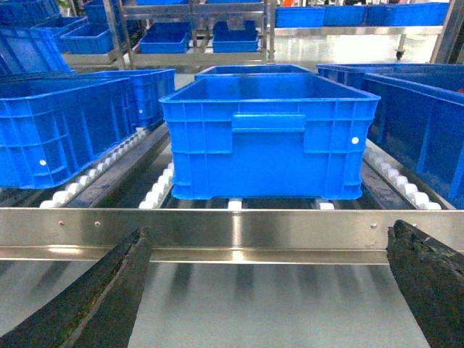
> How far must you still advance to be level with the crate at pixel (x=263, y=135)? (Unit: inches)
13 inches
